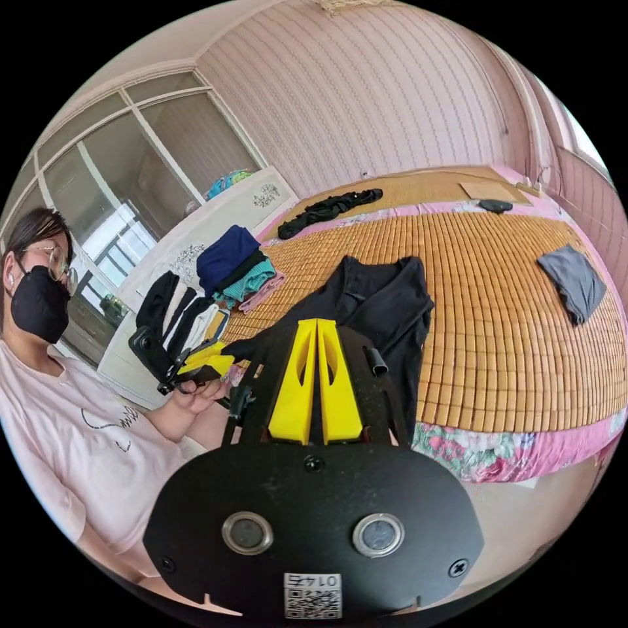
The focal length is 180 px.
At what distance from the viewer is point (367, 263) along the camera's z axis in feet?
1.894

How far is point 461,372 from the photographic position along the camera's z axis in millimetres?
266

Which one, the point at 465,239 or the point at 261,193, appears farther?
the point at 261,193

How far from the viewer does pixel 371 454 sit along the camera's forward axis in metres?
0.045

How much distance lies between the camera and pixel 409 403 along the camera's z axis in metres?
0.279

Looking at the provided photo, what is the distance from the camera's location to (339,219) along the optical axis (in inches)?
36.21

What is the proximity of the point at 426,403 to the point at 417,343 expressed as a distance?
114mm

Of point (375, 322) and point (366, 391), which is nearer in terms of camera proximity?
point (366, 391)

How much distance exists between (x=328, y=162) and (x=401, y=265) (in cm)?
148.6

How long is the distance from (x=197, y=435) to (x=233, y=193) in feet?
5.108

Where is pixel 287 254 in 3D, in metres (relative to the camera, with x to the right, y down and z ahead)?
(-0.144, -0.346, 0.913)

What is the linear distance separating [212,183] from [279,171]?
67.9cm

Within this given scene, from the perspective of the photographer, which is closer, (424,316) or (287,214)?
(424,316)

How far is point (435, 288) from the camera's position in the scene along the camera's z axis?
40.1cm

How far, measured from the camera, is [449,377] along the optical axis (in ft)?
0.898

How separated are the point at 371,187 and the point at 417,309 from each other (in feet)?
3.834

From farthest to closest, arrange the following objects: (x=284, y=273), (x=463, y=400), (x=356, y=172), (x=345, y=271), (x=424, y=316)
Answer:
1. (x=356, y=172)
2. (x=284, y=273)
3. (x=345, y=271)
4. (x=424, y=316)
5. (x=463, y=400)

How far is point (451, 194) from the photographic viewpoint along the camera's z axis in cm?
62.4

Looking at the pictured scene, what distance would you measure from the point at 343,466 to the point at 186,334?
2.446ft

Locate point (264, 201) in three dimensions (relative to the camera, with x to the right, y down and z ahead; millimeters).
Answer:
(-444, -1046, 1378)

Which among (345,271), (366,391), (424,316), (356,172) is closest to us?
(366,391)

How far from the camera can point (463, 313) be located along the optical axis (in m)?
0.329

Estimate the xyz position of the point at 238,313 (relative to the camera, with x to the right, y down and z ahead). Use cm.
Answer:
(-33.4, -3.0, 75.7)
